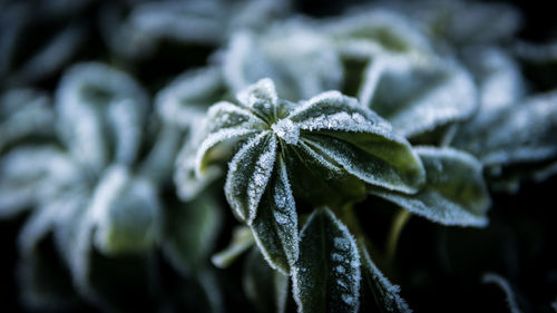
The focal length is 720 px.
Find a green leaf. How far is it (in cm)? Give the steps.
Position in the image: (358, 142)
Edges: (302, 105), (421, 183)
Span in pixels = √((421 − 302)² + (183 − 105)²) = 142 px
Physical span ≈ 3.9 cm
Depth = focal length × physical span / span in pixels = 720 × 3.9 / 142 = 19.8 cm
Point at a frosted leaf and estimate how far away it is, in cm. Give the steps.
Position in the image: (284, 59)
Edges: (224, 55), (341, 65)
Span in pixels = √((341 − 224)² + (65 − 55)²) = 117 px
Physical span ≈ 4.2 cm
Depth = focal length × physical span / span in pixels = 720 × 4.2 / 117 = 25.8 cm
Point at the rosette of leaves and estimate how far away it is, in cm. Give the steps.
Position in the image: (332, 179)
Edges: (196, 159), (484, 224)
Span in pixels = √((484 − 196)² + (224 − 159)²) = 295 px
Physical span ≈ 8.0 cm
Depth = focal length × physical span / span in pixels = 720 × 8.0 / 295 = 19.5 cm
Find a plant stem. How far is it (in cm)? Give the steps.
Position in the image: (396, 233)
Edges: (388, 261), (403, 209)
Span in pixels = √((403 − 388)² + (261 − 209)²) = 54 px
Physical span ≈ 1.7 cm
Depth = focal length × physical span / span in pixels = 720 × 1.7 / 54 = 22.7 cm
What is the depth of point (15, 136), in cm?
29.5
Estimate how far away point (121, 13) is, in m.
0.338
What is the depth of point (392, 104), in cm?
23.8
